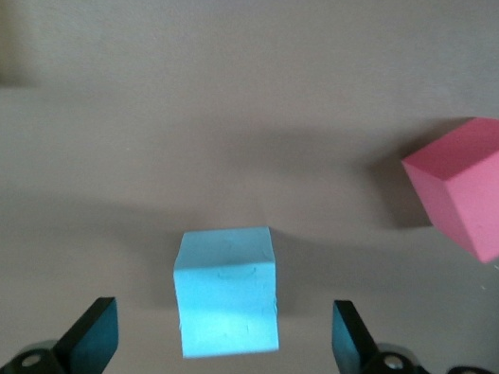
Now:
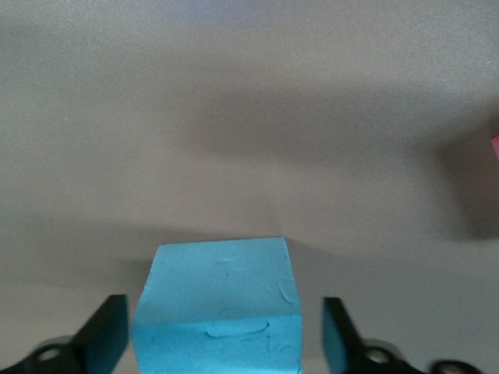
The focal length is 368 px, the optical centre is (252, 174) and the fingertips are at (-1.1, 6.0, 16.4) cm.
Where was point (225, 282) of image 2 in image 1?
[229, 249]
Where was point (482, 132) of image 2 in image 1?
[394, 155]
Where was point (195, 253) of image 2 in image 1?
[209, 236]
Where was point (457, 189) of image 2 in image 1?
[382, 194]
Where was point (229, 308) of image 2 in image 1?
[232, 260]
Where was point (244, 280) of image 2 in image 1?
[241, 247]
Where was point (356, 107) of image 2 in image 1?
[312, 140]
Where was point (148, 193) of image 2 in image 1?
[178, 197]
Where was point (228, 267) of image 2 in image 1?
[231, 242]
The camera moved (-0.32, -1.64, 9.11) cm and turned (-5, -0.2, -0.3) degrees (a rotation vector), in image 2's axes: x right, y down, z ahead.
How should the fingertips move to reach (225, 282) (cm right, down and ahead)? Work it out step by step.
Match in image 1: (229, 249)
Lens distortion: small
Without the rotation = (229, 249) rotated by (5, 0.2, 0.3) degrees = (230, 216)
Disparity in y = 216 - 282 = -66 px
Pixels from centre = 216 - 174 = 42 px
Depth = (focal length * move down - pixels from centre * move ahead) / disparity = (368 * (-1.64) - 42 * 9.11) / (-66) = (-603.52 - 382.62) / (-66) = -986.14 / (-66) = 14.9 cm
Right of the camera = (x - centre x) * depth / focal length = (225 - 252) * 14.9 / 368 = -1.1 cm
Down from the camera = (y - centre y) * depth / focal length = (282 - 174) * 14.9 / 368 = 4.4 cm
Offset = (right, down, depth) - fingertips = (-1.1, 4.4, 14.9) - (-1.1, 6.0, 16.4) = (0.0, -1.6, -1.5) cm
Between the fingers? maybe
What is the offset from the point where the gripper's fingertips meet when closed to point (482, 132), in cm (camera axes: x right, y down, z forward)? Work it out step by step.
Match in image 1: (394, 155)
Lens distortion: small
Without the rotation = (394, 155) rotated by (5, 0.2, 0.3) degrees = (397, 123)
Disparity in x = 397 - 482 = -85 px
Pixels from centre = 397 - 252 = 145 px
Depth = (focal length * move right - pixels from centre * move ahead) / disparity = (368 * (-0.32) - 145 * 9.11) / (-85) = (-117.76 - 1320.95) / (-85) = -1438.71 / (-85) = 16.9 cm
Right of the camera ~ 10.7 cm
Down from the camera ~ -2.0 cm
Offset = (right, down, depth) - fingertips = (10.7, -2.0, 16.9) - (-1.1, 6.0, 16.4) = (11.8, -8.0, 0.5) cm
Between the fingers? no
